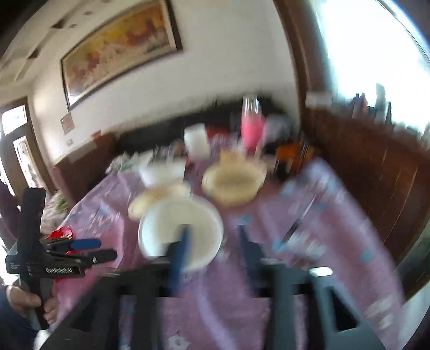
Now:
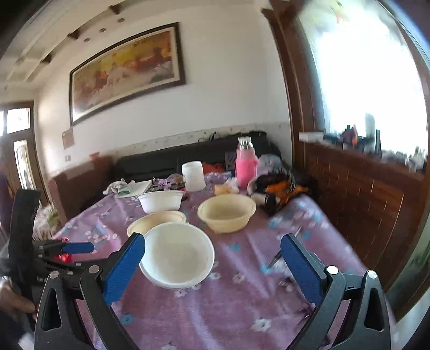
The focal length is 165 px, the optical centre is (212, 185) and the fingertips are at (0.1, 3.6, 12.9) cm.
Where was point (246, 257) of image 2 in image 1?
[257, 231]
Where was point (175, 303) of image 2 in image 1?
[182, 289]
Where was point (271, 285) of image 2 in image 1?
[284, 265]
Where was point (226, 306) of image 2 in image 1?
[236, 291]
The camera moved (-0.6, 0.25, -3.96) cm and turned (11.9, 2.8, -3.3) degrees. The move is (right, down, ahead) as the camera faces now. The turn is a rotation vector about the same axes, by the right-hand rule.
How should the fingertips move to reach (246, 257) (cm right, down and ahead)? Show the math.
Match in image 1: (257, 231)
Lens distortion: too large to triangulate
Depth by eye ~ 29.8 cm
Right of the camera ~ 6.6 cm
Down from the camera ~ 14.1 cm
From the fingertips = (right, down, depth) - fingertips = (6.6, 14.1, 29.8) - (0.1, 3.6, 12.9) = (6.5, 10.5, 16.9) cm
Would the fingertips close on that exact spot? no
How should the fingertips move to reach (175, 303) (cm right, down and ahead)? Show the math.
Match in image 1: (182, 289)
Lens distortion: too large to triangulate
Depth by eye ~ 21.3 cm
Right of the camera ~ -5.9 cm
Down from the camera ~ 18.9 cm
From the fingertips = (right, down, depth) - fingertips = (-5.9, 18.9, 21.3) - (0.1, 3.6, 12.9) = (-6.0, 15.3, 8.4) cm
Would the fingertips close on that exact spot? no
